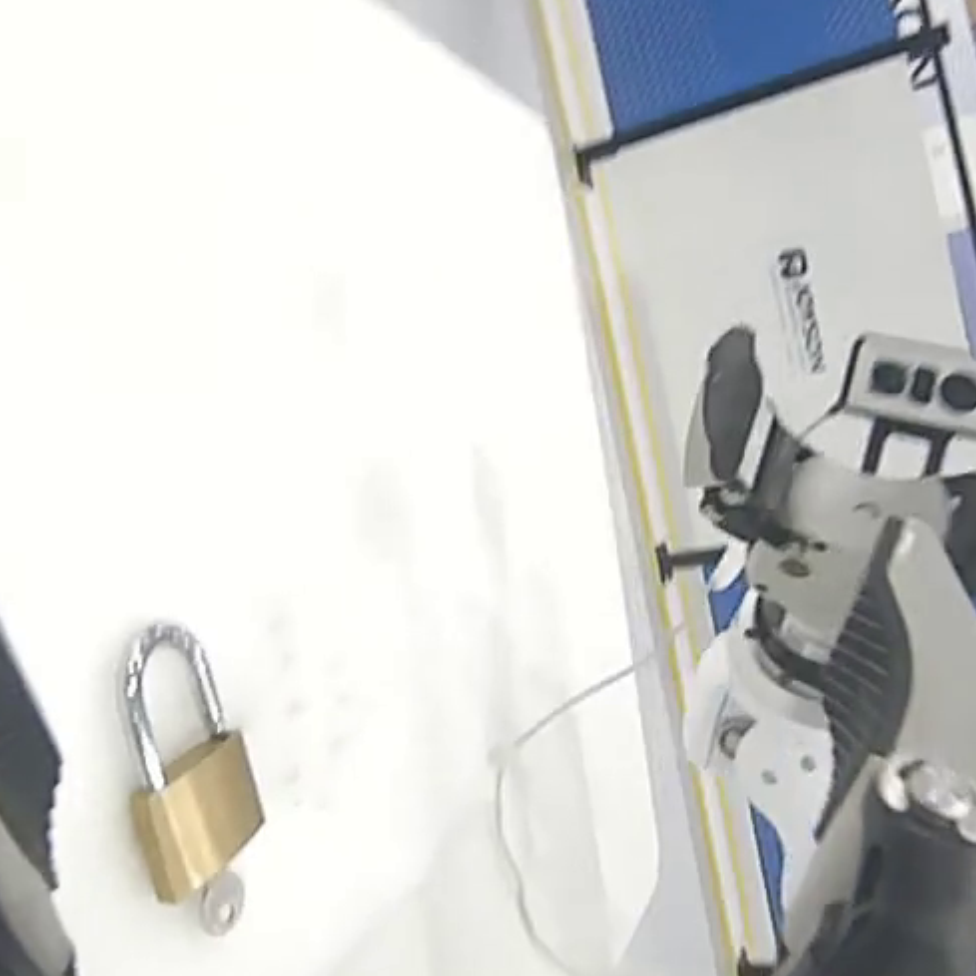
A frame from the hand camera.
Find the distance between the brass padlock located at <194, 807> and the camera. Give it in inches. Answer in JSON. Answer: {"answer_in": 11}
